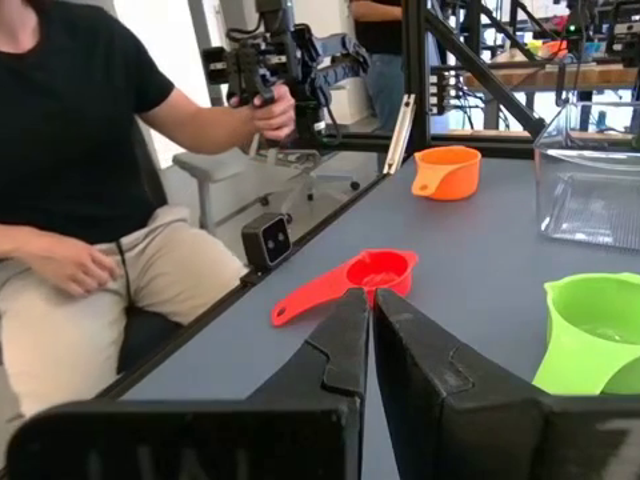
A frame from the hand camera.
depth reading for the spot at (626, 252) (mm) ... 379
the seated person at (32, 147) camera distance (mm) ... 541
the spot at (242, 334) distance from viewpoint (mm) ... 359
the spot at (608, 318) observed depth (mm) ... 296
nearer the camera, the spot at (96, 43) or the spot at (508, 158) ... spot at (96, 43)
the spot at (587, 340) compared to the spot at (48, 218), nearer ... spot at (587, 340)
